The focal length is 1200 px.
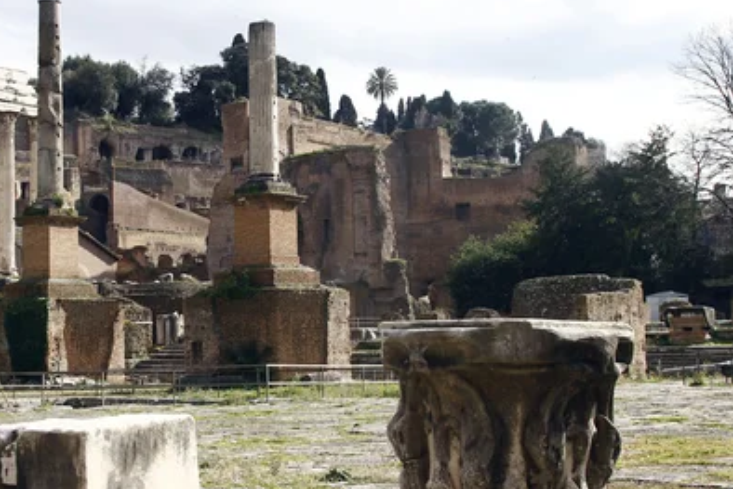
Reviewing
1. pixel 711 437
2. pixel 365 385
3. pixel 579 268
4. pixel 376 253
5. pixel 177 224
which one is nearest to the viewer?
pixel 711 437

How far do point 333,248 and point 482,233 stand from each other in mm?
12351

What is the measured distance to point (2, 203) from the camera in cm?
4290

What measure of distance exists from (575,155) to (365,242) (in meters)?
17.0

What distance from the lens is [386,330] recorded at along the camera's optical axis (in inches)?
167

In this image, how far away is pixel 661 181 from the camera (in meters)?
47.6

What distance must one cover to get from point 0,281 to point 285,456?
108 feet

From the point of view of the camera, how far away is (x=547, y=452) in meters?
3.92

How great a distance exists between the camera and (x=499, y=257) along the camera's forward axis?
165 ft

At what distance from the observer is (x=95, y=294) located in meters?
25.4

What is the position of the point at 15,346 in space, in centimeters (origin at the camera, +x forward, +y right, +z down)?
(2385, -708, 207)

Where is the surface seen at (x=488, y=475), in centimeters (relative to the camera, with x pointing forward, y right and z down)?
(390, 39, 75)

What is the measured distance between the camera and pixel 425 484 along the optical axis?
161 inches

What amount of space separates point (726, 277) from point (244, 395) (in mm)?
31021

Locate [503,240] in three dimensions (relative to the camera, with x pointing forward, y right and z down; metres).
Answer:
(52.08, 5.88, -0.16)

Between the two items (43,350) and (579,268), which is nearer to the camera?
(43,350)

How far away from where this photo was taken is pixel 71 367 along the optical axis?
80.2 ft

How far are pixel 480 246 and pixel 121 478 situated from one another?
4933 cm

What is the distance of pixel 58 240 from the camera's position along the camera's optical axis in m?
24.7

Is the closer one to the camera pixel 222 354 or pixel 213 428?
pixel 213 428

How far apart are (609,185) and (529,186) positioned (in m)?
18.4

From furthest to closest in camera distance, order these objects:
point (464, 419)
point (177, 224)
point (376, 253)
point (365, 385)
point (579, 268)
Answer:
point (177, 224)
point (376, 253)
point (579, 268)
point (365, 385)
point (464, 419)

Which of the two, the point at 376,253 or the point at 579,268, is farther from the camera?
the point at 376,253
